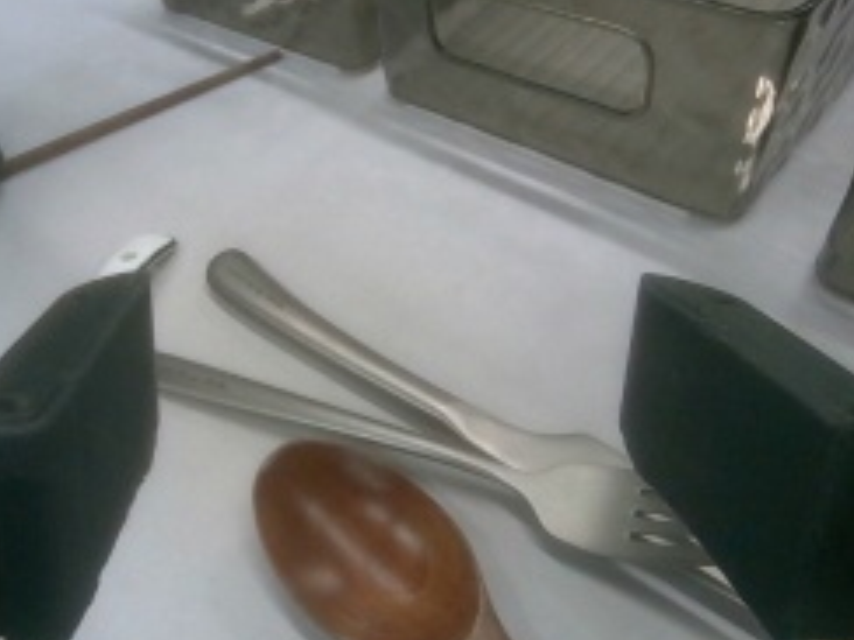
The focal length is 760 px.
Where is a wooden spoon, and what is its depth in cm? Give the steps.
Position in the image: (365, 543)
Endpoints: (340, 639), (454, 525)
Span in the image = √((454 − 340)² + (639 − 525)²) = 161 px
True span ≈ 3.7 cm
Distance = focal length × true span / span in the image = 760 × 3.7 / 161 = 17.5 cm
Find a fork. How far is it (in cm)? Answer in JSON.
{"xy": [264, 302], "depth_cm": 25.9}
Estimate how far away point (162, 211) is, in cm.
30.5
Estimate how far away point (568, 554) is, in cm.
18.8
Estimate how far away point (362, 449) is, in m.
0.218
